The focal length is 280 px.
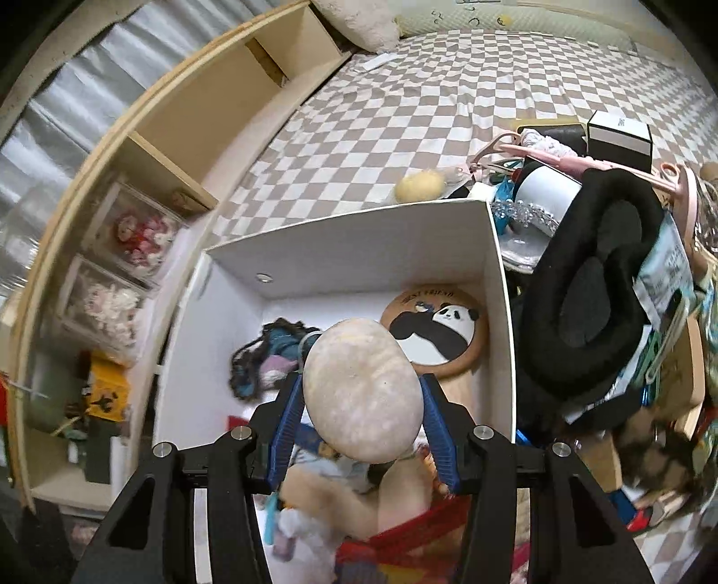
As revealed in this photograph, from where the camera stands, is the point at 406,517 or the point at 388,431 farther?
the point at 406,517

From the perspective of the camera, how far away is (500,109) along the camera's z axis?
0.336m

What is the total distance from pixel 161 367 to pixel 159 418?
0.301 meters

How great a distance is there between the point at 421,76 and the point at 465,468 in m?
0.699

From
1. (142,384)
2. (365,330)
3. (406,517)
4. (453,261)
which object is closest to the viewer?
(365,330)

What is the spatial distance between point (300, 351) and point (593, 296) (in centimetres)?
25.1

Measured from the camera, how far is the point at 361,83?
1.680 feet

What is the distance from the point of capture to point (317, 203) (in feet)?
1.280

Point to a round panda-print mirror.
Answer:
(437, 335)

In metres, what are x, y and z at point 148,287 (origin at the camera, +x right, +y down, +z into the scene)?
(-0.439, -0.046, 0.447)

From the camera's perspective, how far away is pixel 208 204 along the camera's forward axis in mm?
456

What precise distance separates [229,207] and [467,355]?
496 millimetres

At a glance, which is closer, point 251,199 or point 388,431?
point 388,431

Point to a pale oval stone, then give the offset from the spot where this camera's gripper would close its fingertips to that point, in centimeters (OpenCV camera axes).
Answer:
(361, 390), offset (-0.1, -0.7, -3.0)

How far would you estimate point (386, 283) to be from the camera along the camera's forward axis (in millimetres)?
265

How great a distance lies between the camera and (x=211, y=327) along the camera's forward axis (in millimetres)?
252

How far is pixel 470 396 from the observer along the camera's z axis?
8.09 inches

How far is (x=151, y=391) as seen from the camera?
393 millimetres

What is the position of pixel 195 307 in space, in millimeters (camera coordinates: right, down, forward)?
(-160, -2, 232)
